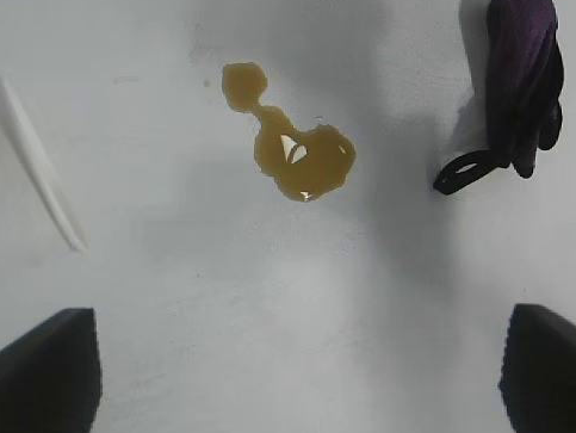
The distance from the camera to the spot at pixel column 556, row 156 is 411 millimeters.
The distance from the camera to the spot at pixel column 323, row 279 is 349 millimeters.
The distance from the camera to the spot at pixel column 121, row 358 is 314 millimeters.
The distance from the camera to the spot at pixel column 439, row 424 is 408 millimeters.
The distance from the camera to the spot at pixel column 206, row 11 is 294 millimeters.
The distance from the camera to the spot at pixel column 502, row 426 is 432 millimeters.
